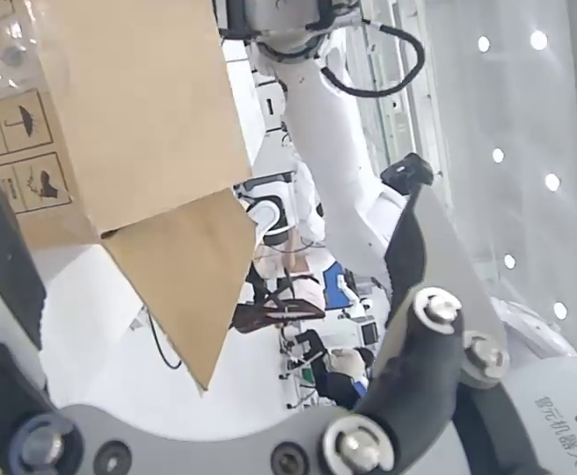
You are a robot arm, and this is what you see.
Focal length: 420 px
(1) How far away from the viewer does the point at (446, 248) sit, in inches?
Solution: Approximately 4.3 in.
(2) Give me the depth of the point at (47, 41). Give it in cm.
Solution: Close to 20.4 cm.
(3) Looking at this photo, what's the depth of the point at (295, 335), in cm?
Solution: Its depth is about 528.3 cm.
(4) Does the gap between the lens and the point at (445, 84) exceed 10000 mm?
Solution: Nope.
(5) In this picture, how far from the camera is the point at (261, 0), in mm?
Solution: That's 300 mm.
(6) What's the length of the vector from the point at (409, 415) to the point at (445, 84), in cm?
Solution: Looks like 716.3 cm.
